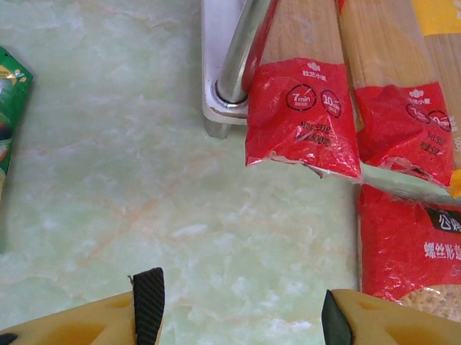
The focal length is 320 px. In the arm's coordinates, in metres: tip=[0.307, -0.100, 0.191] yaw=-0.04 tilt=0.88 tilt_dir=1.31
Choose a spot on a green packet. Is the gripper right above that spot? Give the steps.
Green packet: at (6, 81)
Spot straight below the gripper: (187, 292)
Gap right in the picture ≈ -0.158 m
Gap up in the picture ≈ 0.156 m
Picture right, in the arm's axes = (cos(yaw), sin(yaw)) = (cos(-0.04), sin(-0.04)) = (0.999, -0.040)
Picture up, in the arm's axes = (-sin(yaw), cos(yaw)) = (0.040, 0.999)
Move = gap right × picture right + gap up × picture up = -0.158 × (0.999, -0.040) + 0.156 × (0.040, 0.999) = (-0.152, 0.162) m
Goal = tip + move = (0.307, -0.100) + (-0.152, 0.162) = (0.155, 0.062) m
Distance to move = √((-0.152)² + 0.162²) = 0.222 m
Lined up (within 0.02 m)? 0.222 ≥ 0.02, so no
